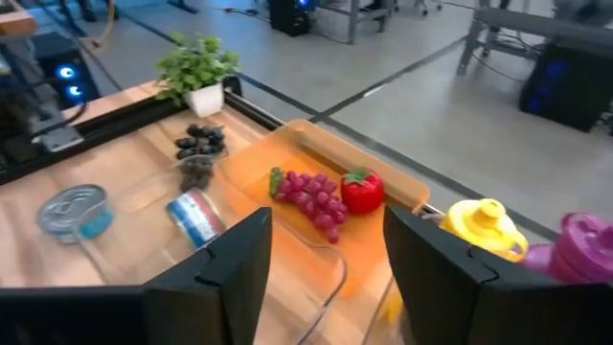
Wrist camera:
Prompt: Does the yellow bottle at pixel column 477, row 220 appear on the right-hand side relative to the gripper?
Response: yes

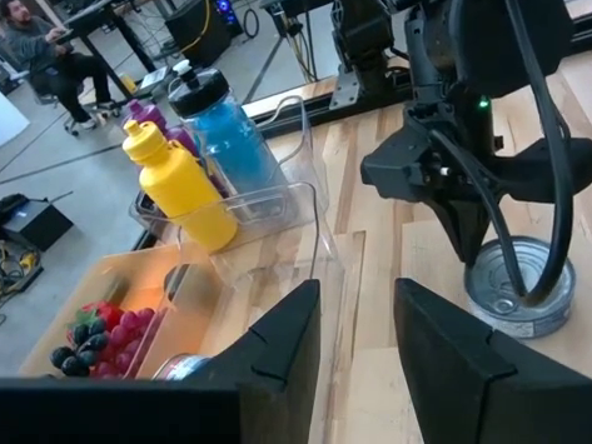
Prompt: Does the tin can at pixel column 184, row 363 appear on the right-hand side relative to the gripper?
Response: no

